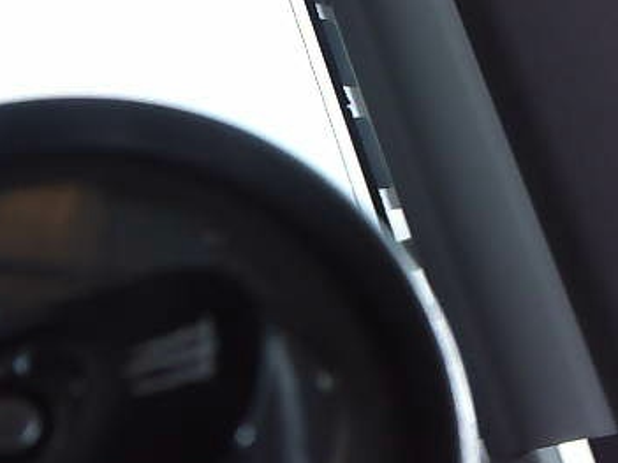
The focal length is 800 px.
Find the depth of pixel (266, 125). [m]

0.393 meters

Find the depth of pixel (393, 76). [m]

0.524 meters

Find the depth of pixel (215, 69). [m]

0.372 meters

